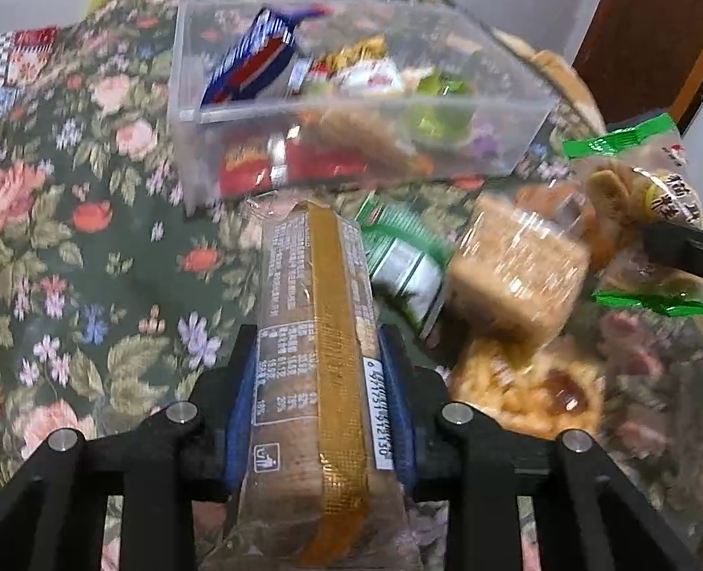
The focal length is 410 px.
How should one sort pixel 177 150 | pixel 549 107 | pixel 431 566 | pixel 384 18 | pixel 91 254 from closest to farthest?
pixel 431 566 < pixel 177 150 < pixel 91 254 < pixel 549 107 < pixel 384 18

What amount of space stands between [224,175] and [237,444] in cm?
17.5

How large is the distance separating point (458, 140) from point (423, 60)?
0.17 meters

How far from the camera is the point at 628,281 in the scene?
5.94 inches

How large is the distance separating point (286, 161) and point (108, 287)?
12.7cm

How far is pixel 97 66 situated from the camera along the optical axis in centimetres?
28.0

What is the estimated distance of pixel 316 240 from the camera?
5.05 inches

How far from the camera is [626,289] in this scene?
152 mm

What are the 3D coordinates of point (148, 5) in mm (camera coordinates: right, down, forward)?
(-264, -360, 387)

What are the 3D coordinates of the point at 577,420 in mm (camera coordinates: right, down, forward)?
(102, 64, 157)

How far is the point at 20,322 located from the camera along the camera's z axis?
172mm

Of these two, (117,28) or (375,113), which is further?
(117,28)

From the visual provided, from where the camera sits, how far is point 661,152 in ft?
0.47

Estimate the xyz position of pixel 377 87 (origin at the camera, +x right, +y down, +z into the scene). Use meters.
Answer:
(0.022, -0.150, 0.283)

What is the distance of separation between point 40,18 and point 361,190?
1467 millimetres

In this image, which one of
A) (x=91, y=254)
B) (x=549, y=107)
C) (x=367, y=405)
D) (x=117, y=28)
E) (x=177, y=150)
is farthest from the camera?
(x=117, y=28)

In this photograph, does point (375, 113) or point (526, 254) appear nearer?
point (526, 254)

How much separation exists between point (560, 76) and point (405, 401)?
51.6 centimetres

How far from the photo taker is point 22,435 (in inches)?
5.66

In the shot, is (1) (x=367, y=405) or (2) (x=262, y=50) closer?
(1) (x=367, y=405)

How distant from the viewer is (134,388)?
17.4cm

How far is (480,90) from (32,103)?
1.333 feet

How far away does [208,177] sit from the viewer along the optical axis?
0.21 meters
